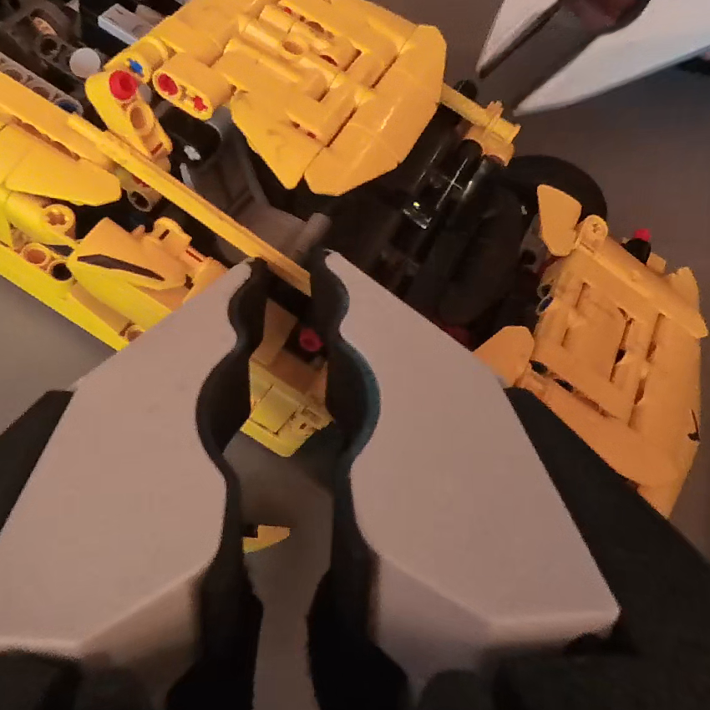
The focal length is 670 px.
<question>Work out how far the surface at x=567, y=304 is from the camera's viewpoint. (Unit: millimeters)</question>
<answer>180 millimeters</answer>
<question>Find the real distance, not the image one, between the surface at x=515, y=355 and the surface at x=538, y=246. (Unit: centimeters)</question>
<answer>4.2 centimeters</answer>
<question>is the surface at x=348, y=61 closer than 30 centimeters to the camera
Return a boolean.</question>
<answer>True</answer>
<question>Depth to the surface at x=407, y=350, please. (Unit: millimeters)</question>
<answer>105 millimeters</answer>
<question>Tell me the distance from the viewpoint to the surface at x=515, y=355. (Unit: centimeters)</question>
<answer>16.5 centimeters</answer>
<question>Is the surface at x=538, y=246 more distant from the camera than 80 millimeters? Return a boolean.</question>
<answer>True</answer>
